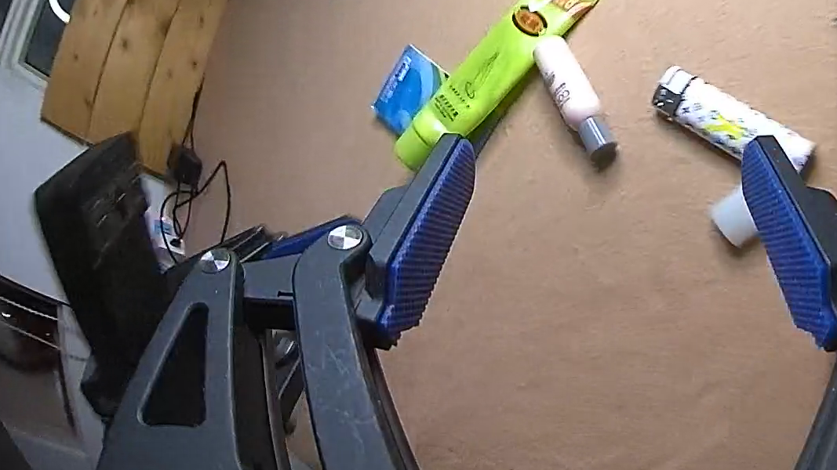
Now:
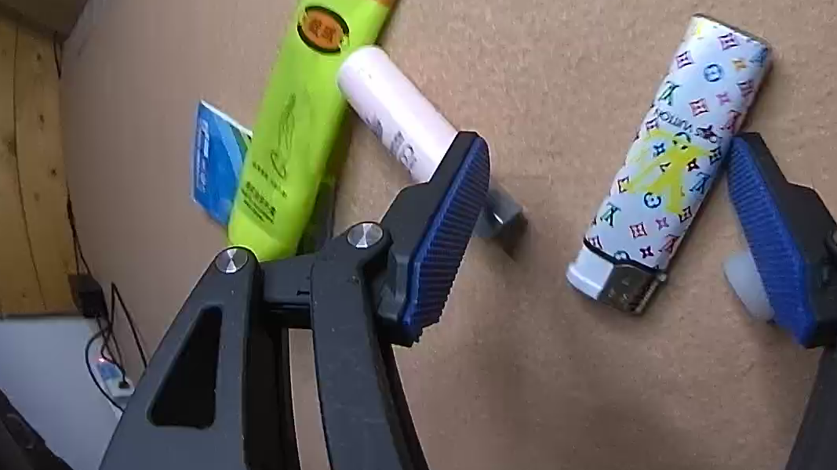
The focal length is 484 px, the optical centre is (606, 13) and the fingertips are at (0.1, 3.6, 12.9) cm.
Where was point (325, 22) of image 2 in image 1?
[532, 18]
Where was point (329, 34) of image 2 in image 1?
[533, 24]
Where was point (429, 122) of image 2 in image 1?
[580, 85]
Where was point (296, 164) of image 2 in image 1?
[484, 91]
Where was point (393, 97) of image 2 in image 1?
[563, 67]
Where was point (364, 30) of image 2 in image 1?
[556, 28]
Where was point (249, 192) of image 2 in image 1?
[441, 100]
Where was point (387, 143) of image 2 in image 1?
[553, 90]
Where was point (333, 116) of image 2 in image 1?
[522, 68]
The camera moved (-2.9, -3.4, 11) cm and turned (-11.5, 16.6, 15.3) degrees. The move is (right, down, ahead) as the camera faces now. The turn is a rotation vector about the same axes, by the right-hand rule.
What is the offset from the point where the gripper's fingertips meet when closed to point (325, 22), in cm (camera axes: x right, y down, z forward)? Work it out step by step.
Match in image 1: (532, 18)
Lens distortion: large, but it has little effect on this depth
With the camera's turn undone = (532, 18) rotated by (11.5, -16.6, -15.3) degrees = (367, -42)
Shift in y = -42 - 22 = -64 px
Pixels from centre = -42 - 13 = -55 px
Depth = (focal length · move down - pixels from centre · move ahead) / shift = (484 · (-3.4) - (-55) · 11) / (-64) = (-1645.6 - (-605)) / (-64) = -1040.6 / (-64) = 16.3 cm
Right of the camera ≈ -10.8 cm
Down from the camera ≈ 0.3 cm
Offset = (right, down, depth) - fingertips = (-10.8, 0.3, 16.3) - (0.1, 3.6, 12.9) = (-10.9, -3.3, 3.4) cm
Between the fingers? no
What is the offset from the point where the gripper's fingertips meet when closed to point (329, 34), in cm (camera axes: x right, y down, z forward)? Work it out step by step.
Match in image 1: (533, 24)
Lens distortion: large, but it has little effect on this depth
With the camera's turn undone = (533, 24) rotated by (11.5, -16.6, -15.3) degrees = (370, -36)
Shift in y = -36 - 34 = -70 px
Pixels from centre = -36 - 13 = -49 px
Depth = (focal length · move down - pixels from centre · move ahead) / shift = (484 · (-3.4) - (-49) · 11) / (-70) = (-1645.6 - (-539)) / (-70) = -1106.6 / (-70) = 15.8 cm
Right of the camera ≈ -10.3 cm
Down from the camera ≈ 0.8 cm
Offset = (right, down, depth) - fingertips = (-10.3, 0.8, 15.8) - (0.1, 3.6, 12.9) = (-10.4, -2.8, 2.9) cm
Between the fingers? no
